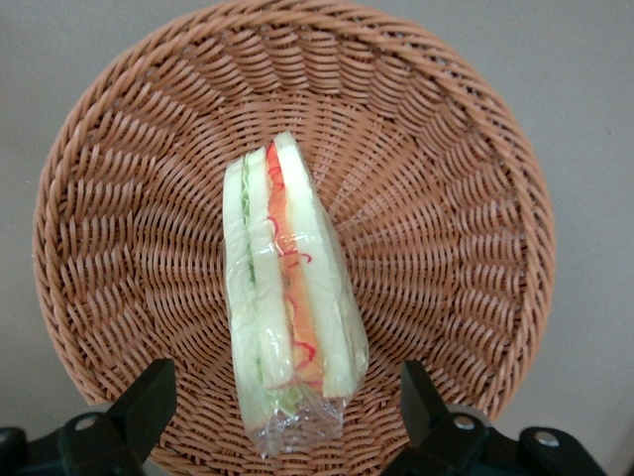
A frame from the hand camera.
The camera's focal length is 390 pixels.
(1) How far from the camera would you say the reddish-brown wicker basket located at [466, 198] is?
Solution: Around 234 mm.
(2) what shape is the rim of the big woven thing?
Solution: round, roughly a circle
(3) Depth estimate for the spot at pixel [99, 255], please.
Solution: Depth: 245 mm.
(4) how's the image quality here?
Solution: it's a bit soft and grainy, but evenly lit and clear enough to make things out.
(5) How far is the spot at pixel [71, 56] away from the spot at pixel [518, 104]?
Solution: Approximately 296 mm.
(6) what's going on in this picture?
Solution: a plastic-wrapped sandwich lies in a round woven basket on a grey surface, with two black gripper fingers showing at the bottom edge.
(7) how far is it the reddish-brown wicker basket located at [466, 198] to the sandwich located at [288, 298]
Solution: approx 133 mm
